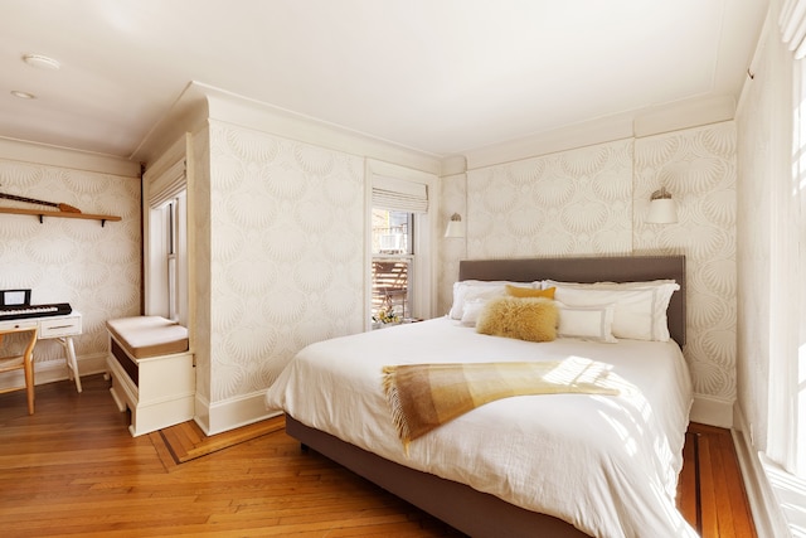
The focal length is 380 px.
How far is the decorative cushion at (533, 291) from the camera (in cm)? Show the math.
Endpoints: (505, 290), (555, 292)
True size ≈ 38.7 cm
Size in pixels = √((555 - 505)² + (292 - 290)²) = 50 px
Depth = focal length × true size / size in pixels = 380 × 38.7 / 50 = 294.1 cm
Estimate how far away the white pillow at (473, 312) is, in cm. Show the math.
Endpoints: (480, 297), (464, 325)
True size ≈ 26.9 cm
Size in pixels = √((480 - 464)² + (325 - 297)²) = 32 px
Depth = focal length × true size / size in pixels = 380 × 26.9 / 32 = 319.4 cm
